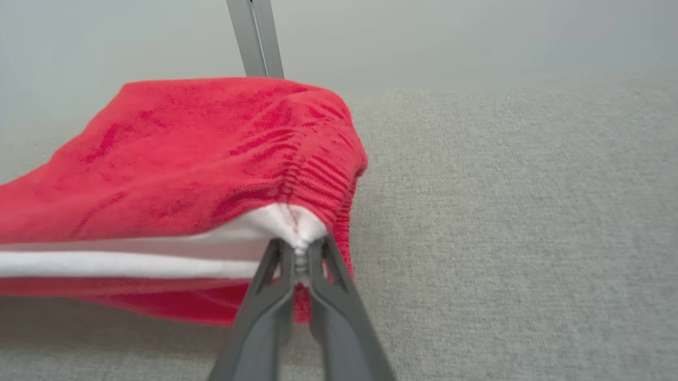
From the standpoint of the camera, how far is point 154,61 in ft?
2.18

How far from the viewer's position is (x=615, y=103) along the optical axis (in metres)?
0.29

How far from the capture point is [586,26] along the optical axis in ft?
1.90

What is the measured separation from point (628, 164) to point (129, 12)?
72.5 centimetres

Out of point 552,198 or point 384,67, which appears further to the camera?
point 384,67

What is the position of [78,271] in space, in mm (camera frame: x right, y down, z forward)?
(-92, 29, 114)

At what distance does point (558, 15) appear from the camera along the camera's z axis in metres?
0.57

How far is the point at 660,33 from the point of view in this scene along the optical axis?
57.3 centimetres

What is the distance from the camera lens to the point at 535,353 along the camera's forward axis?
0.15 meters

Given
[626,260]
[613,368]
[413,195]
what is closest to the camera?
[613,368]

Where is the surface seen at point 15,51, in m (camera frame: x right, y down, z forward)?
(-0.665, -0.292, 0.662)

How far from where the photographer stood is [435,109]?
1.002 ft

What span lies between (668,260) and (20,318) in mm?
322

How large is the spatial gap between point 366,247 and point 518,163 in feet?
0.38

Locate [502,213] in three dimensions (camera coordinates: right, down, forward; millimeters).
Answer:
(85, 13, 204)

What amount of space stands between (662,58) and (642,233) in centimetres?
56.4

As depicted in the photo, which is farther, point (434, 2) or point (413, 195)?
point (434, 2)

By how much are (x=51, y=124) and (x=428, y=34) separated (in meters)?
0.55

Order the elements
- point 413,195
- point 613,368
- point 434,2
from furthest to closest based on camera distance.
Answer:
1. point 434,2
2. point 413,195
3. point 613,368

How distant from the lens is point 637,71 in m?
0.34

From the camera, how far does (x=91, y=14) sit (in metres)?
0.61

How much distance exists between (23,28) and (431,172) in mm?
840

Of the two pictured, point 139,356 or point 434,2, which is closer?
point 139,356
